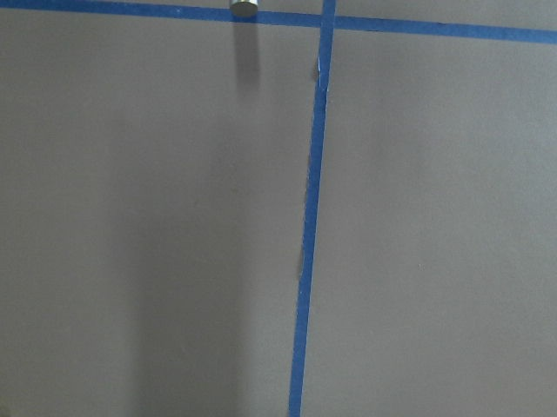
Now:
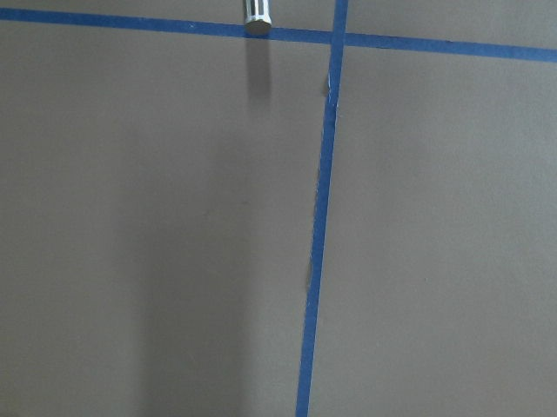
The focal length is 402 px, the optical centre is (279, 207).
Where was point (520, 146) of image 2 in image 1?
[513, 129]
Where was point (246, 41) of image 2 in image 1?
[234, 25]
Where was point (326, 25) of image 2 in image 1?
[315, 8]
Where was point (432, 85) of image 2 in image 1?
[423, 68]
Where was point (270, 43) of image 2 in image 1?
[258, 27]
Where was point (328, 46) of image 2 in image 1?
[317, 29]
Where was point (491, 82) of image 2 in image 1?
[483, 65]
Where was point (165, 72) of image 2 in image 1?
[152, 58]
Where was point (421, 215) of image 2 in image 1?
[414, 201]
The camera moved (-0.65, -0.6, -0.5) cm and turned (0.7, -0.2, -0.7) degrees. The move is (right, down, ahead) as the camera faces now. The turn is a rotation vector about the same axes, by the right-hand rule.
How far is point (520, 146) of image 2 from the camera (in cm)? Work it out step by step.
Match in image 1: (513, 129)
Lens distortion: small
Without the rotation = (513, 129) rotated by (-0.7, 0.2, 0.7) degrees = (515, 137)
Parallax in y = 137 - 146 = -9 px, too small to triangulate
Estimated depth: about 31.5 cm
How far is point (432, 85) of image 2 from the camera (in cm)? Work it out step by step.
Match in image 1: (423, 68)
Lens distortion: small
Without the rotation = (423, 68) rotated by (-0.7, 0.2, 0.7) degrees = (426, 75)
Parallax in y = 75 - 85 = -10 px
Pixels from centre = 75 - 207 = -132 px
Depth = (focal length * move down - pixels from centre * move ahead) / parallax = (402 * (-0.6) - (-132) * (-0.5)) / (-10) = (-241.2 - 66) / (-10) = -307.2 / (-10) = 30.7 cm
